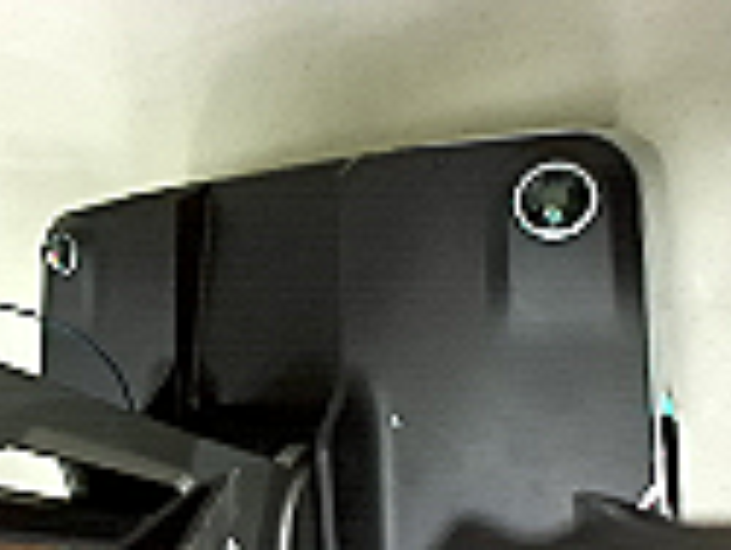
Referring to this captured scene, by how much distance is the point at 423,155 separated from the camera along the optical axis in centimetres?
41.7

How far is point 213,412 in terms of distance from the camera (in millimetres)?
520

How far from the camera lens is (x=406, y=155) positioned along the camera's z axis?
0.422 metres

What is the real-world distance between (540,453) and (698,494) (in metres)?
0.337

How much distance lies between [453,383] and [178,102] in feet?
2.253

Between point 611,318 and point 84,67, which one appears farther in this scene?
point 84,67

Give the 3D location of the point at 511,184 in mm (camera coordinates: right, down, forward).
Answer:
(104, -65, 390)

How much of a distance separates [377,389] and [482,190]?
17.5cm

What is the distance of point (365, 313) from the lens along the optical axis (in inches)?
17.03

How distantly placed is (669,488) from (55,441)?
37.0cm

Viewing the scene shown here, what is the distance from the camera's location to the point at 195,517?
0.114 metres

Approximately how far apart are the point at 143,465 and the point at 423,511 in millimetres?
224

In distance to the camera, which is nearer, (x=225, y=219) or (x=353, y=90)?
(x=225, y=219)

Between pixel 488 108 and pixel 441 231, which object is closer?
pixel 441 231

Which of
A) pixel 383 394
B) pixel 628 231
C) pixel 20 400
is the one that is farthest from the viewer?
pixel 383 394

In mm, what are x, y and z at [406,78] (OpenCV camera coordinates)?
(53, -258, 699)

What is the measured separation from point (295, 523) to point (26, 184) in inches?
38.40

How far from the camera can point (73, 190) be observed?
0.968 m

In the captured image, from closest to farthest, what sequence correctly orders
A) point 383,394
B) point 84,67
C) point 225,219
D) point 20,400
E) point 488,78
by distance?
point 20,400 → point 383,394 → point 225,219 → point 488,78 → point 84,67

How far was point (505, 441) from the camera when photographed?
1.288 ft

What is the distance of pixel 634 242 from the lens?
36.2 centimetres

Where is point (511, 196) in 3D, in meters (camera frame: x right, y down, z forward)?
(0.104, -0.057, 0.390)

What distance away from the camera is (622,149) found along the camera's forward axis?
0.364 metres
